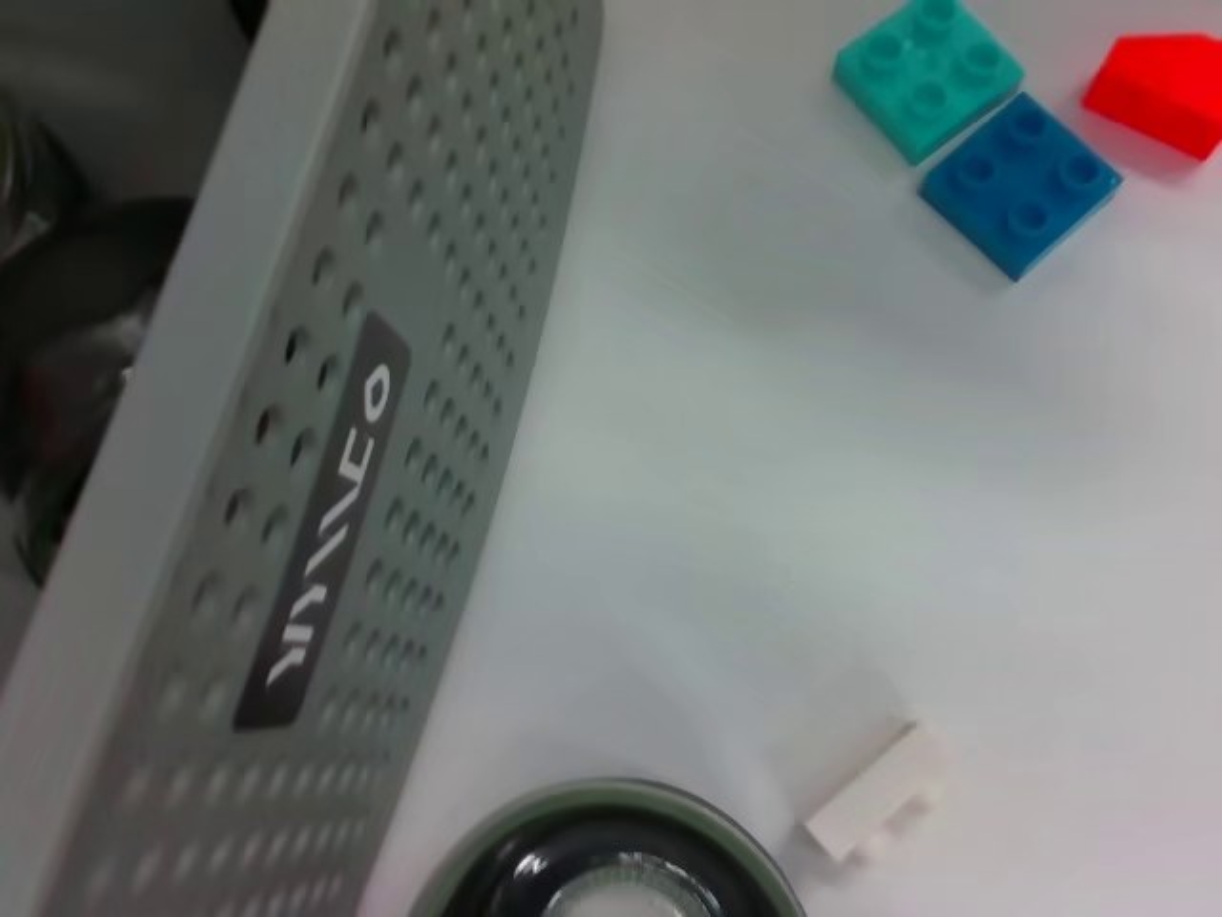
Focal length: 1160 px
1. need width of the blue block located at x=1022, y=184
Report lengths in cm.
Close to 3.3 centimetres.
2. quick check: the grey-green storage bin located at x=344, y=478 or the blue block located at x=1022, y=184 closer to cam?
the grey-green storage bin
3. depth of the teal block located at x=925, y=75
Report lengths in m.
0.276 metres or so.
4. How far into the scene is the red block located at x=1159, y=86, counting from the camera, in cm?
It's 26.5 centimetres away.
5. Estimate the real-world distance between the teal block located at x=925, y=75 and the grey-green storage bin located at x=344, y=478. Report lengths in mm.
Just about 185 millimetres.
